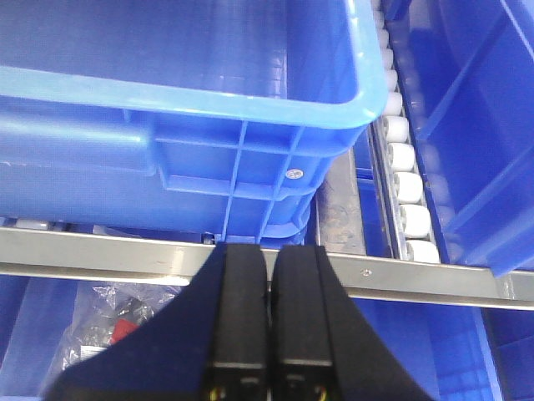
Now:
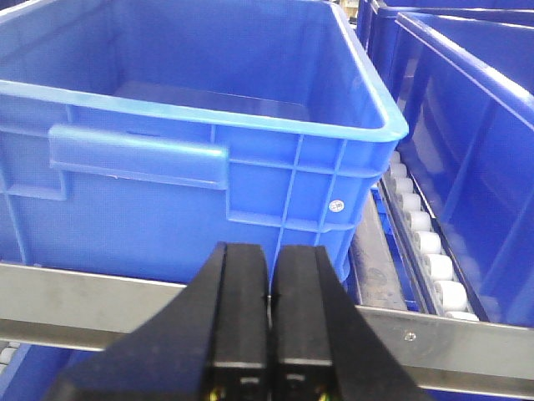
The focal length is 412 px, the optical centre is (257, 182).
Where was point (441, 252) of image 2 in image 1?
[413, 169]
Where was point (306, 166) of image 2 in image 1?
[255, 145]
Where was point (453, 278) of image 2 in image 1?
[420, 202]
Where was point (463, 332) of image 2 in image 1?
[421, 270]
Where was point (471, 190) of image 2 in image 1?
[457, 114]
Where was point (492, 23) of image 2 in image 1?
out of view
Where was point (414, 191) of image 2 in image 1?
[397, 88]
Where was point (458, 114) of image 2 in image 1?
[462, 11]
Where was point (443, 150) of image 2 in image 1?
[436, 51]
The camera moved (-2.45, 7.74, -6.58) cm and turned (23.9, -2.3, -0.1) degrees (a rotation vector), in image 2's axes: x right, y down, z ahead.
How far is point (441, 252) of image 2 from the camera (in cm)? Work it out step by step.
In image 1: (413, 169)
Lens distortion: small
With the camera's turn undone = (413, 169) rotated by (-23.9, 2.3, 0.1) degrees = (446, 351)
Shift in y = 351 - 252 = 99 px
Pixels from centre = 351 - 182 = 169 px
Depth = (focal length · move down - pixels from centre · move ahead) / shift = (412 · 7.74 - 169 · (-6.58)) / 99 = (3188.88 - (-1112.02)) / 99 = 4300.9 / 99 = 43.4 cm
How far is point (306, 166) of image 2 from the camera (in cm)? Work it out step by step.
In image 1: (255, 145)
Lens distortion: small
With the camera's turn undone = (255, 145) rotated by (-23.9, 2.3, 0.1) degrees = (272, 322)
Shift in y = 322 - 166 = 156 px
Pixels from centre = 322 - 182 = 140 px
Depth = (focal length · move down - pixels from centre · move ahead) / shift = (412 · 7.74 - 140 · (-6.58)) / 156 = (3188.88 - (-921.2)) / 156 = 4110.08 / 156 = 26.3 cm
